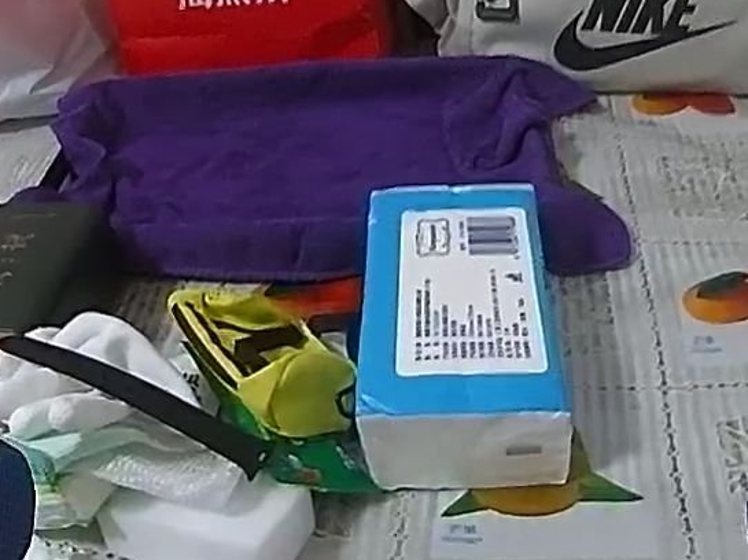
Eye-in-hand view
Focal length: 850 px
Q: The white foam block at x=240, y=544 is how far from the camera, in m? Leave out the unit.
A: 0.307
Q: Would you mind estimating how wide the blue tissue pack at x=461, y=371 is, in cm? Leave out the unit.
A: 8.7
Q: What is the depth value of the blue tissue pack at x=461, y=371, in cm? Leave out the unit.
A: 35.1
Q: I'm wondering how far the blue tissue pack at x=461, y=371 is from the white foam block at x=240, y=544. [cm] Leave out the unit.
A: 11.6
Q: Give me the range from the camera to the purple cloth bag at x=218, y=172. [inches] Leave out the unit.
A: 23.3
